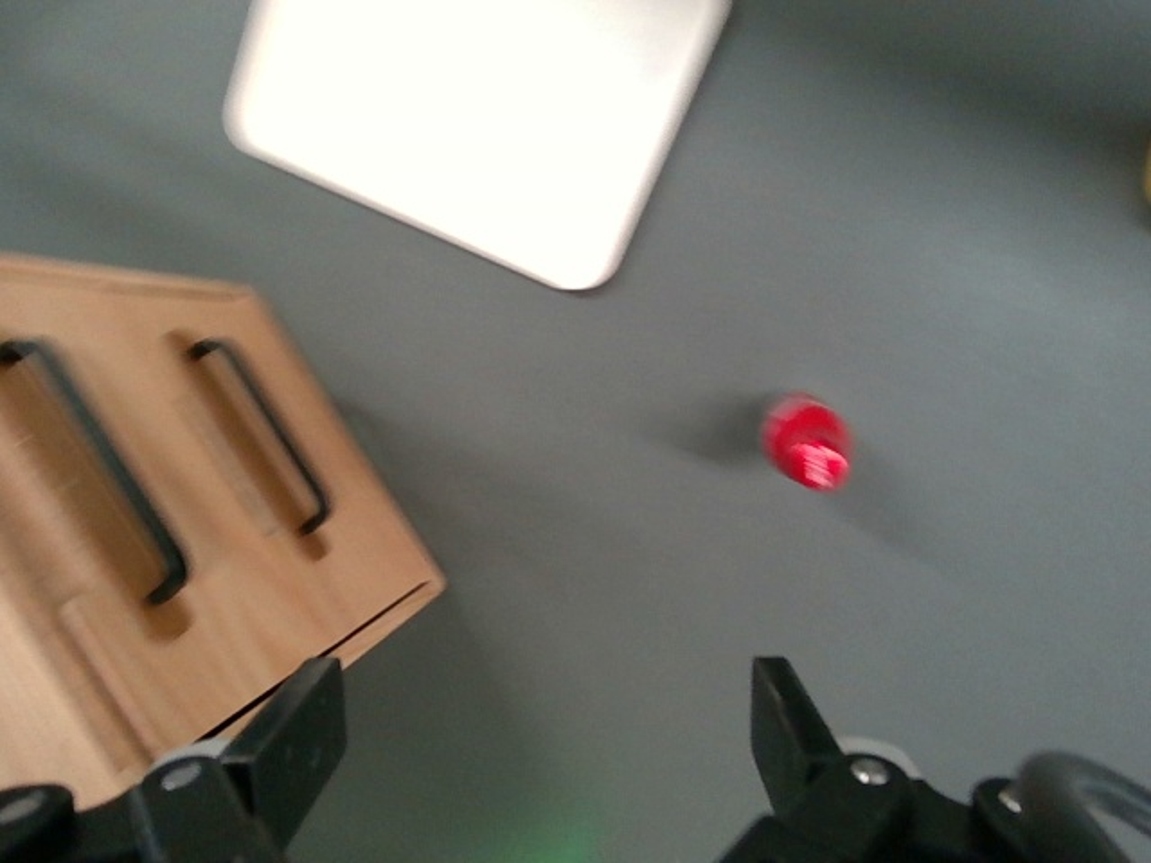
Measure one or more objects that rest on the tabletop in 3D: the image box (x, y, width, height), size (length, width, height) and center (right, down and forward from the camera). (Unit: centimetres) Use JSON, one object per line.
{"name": "red cylindrical object", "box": [761, 394, 90, 99], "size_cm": [4.8, 3.9, 18.8], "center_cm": [15.3, -0.3, 46.7]}

